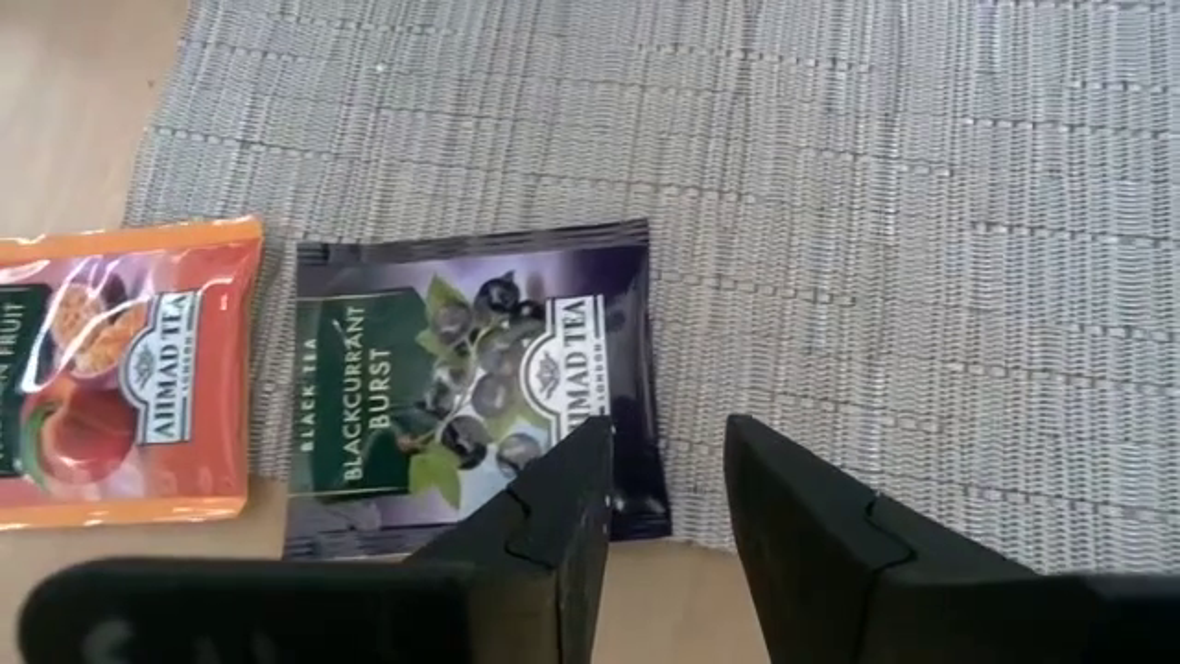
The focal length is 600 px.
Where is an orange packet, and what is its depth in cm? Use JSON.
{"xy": [124, 301], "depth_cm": 13.6}
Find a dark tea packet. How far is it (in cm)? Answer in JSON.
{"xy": [472, 338], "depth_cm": 13.0}
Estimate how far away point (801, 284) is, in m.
0.130
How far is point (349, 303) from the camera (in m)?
0.133
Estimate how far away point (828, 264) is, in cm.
13.1
